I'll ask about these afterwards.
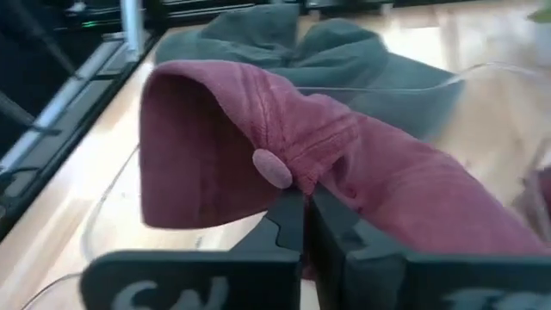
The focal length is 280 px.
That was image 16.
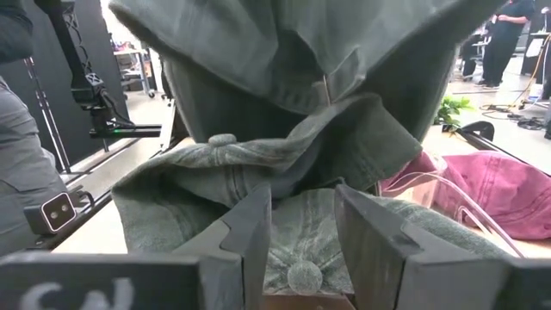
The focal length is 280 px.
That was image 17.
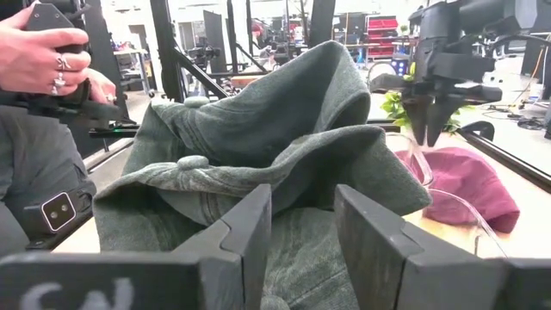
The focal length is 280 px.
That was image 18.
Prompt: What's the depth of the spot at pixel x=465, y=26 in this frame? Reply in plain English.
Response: The camera is 38.0 centimeters from the spot at pixel x=465, y=26.

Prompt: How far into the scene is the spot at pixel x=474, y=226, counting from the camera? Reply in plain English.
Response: Maybe 36.9 centimeters.

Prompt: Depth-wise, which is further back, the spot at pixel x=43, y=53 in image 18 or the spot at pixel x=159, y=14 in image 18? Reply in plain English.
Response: It would be the spot at pixel x=159, y=14 in image 18.

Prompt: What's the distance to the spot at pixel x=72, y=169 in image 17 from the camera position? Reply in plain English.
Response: Somewhere near 320.3 centimeters.

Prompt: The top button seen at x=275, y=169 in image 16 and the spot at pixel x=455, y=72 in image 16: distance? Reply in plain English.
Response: Estimated: 34.1 centimeters.

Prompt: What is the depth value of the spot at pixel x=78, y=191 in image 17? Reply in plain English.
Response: That's 44.6 centimeters.

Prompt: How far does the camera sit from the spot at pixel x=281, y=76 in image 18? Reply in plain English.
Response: The depth is 18.4 centimeters.

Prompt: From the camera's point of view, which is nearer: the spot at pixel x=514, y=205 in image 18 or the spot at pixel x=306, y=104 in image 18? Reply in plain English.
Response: The spot at pixel x=306, y=104 in image 18 is nearer.

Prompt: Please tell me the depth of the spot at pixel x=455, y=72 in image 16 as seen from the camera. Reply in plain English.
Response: The spot at pixel x=455, y=72 in image 16 sits about 33.9 centimeters away.

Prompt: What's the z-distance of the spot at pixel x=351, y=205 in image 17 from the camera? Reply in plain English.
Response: Depth: 8.6 centimeters.

